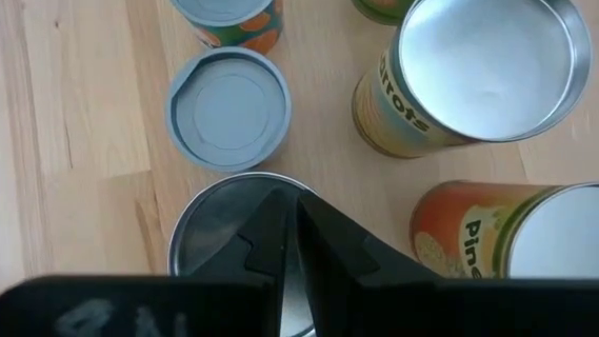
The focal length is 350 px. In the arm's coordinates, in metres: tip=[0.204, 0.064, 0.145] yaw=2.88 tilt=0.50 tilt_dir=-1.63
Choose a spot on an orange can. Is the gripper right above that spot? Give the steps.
Orange can: pixel (495, 231)
Where the gripper would land: (297, 196)
Error right in the picture ≈ 0.080 m
Error up in the picture ≈ -0.012 m
Picture right, in the arm's axes = (cos(yaw), sin(yaw)) = (cos(2.88), sin(2.88)) = (-0.966, 0.259)
Picture up, in the arm's axes = (-sin(yaw), cos(yaw)) = (-0.259, -0.966)
Move = error right × picture right + error up × picture up = 0.080 × (-0.966, 0.259) + (-0.012) × (-0.259, -0.966) = (-0.074, 0.032) m
New position = tip + move = (0.204, 0.064) + (-0.074, 0.032) = (0.130, 0.096) m
Distance to move = √((-0.074)² + 0.032²) = 0.081 m
Lined up (within 0.02 m)? 0.081 ≥ 0.02, so no
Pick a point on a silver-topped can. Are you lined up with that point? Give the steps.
Silver-topped can: pixel (476, 79)
Where the gripper would land: (297, 196)
Error right in the picture ≈ 0.070 m
Error up in the picture ≈ 0.047 m
Picture right, in the arm's axes = (cos(yaw), sin(yaw)) = (cos(2.88), sin(2.88)) = (-0.966, 0.259)
Picture up, in the arm's axes = (-sin(yaw), cos(yaw)) = (-0.259, -0.966)
Move = error right × picture right + error up × picture up = 0.070 × (-0.966, 0.259) + 0.047 × (-0.259, -0.966) = (-0.080, -0.027) m
New position = tip + move = (0.204, 0.064) + (-0.080, -0.027) = (0.124, 0.037) m
Distance to move = √((-0.080)² + (-0.027)²) = 0.084 m
Lined up (within 0.02 m)? 0.084 ≥ 0.02, so no
